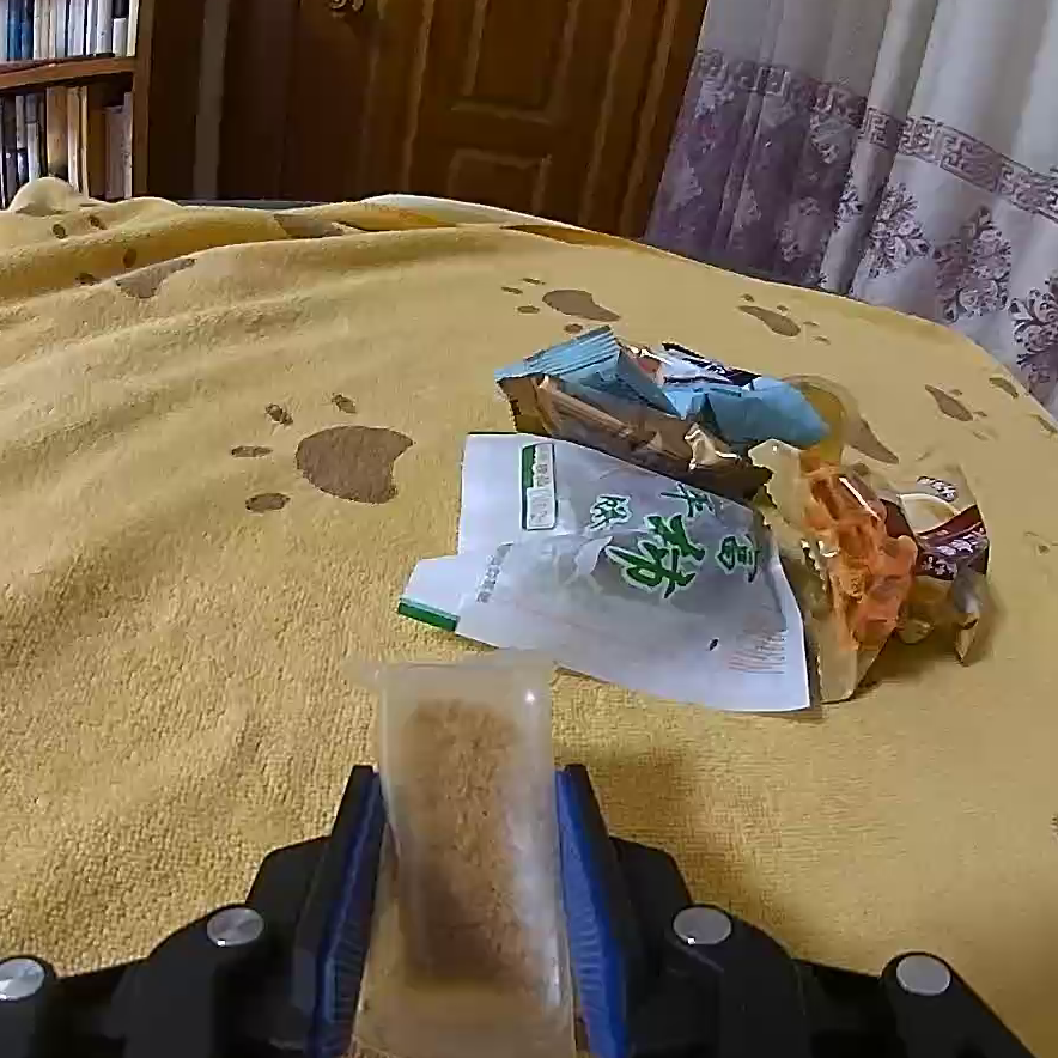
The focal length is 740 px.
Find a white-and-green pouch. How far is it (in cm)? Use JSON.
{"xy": [620, 576], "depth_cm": 18.8}
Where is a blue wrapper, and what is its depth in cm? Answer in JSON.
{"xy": [715, 382], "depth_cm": 23.2}
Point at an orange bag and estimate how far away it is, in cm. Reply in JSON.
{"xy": [857, 552], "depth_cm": 19.3}
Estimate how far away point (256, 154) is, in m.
1.140
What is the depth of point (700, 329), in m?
0.388
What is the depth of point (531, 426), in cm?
23.6
